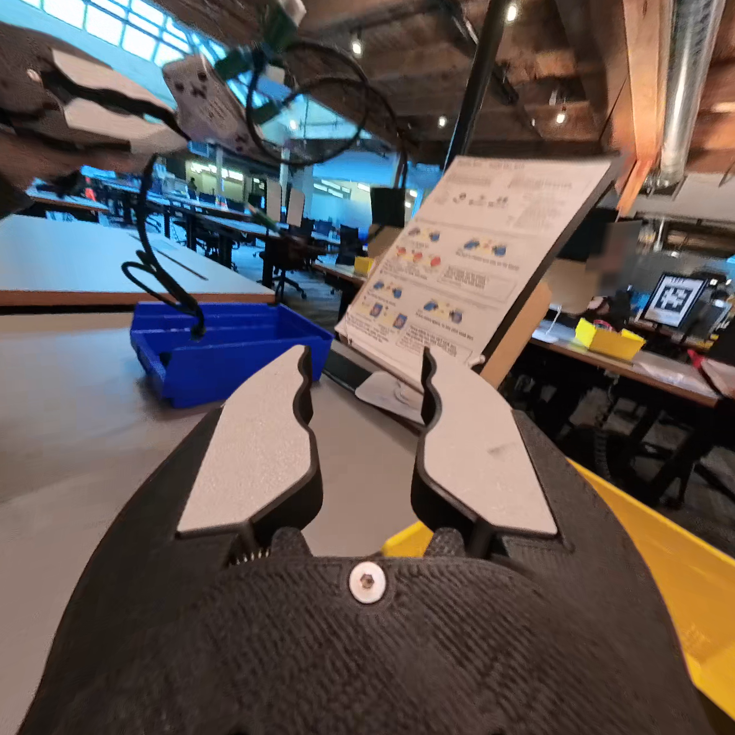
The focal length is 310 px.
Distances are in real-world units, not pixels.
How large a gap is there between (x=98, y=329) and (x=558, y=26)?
5109mm

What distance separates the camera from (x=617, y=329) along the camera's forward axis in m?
1.720

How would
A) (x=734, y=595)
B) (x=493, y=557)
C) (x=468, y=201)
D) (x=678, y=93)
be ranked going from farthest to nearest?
1. (x=678, y=93)
2. (x=468, y=201)
3. (x=734, y=595)
4. (x=493, y=557)

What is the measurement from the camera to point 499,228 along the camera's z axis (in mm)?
514

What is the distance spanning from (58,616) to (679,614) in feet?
1.763

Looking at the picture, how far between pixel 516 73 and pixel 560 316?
4407 millimetres

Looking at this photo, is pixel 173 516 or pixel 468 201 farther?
pixel 468 201

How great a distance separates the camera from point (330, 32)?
4385 millimetres

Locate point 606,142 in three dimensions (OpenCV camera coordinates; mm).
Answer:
(3186, -2997, 4117)

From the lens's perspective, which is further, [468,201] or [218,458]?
[468,201]

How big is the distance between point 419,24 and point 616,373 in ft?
16.371

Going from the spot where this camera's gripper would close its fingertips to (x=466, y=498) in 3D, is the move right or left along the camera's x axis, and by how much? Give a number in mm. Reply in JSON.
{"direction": "right", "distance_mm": 21}

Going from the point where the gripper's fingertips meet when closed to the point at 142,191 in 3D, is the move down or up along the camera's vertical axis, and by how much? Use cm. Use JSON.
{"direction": "up", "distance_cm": 17.9}

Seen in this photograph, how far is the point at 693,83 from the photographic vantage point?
2593mm

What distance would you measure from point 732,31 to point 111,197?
7.214 meters

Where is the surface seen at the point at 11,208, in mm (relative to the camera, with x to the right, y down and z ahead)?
(-320, -144, 278)

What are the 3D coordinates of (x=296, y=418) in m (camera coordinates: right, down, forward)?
(-0.020, 0.015, 0.089)

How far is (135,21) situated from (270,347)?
23.975 ft

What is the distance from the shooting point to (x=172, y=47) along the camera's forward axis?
4728 millimetres

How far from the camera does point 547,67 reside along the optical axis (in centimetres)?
404.4

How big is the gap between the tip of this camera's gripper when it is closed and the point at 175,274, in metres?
1.078

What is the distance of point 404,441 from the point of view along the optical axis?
514 millimetres

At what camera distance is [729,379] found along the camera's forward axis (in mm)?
1285

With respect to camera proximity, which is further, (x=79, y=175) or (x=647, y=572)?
(x=79, y=175)

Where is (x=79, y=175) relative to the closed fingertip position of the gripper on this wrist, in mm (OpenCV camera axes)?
(-292, -186, 167)

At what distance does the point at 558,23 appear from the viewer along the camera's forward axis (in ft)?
10.638

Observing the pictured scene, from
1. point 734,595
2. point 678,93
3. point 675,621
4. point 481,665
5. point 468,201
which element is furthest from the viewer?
point 678,93
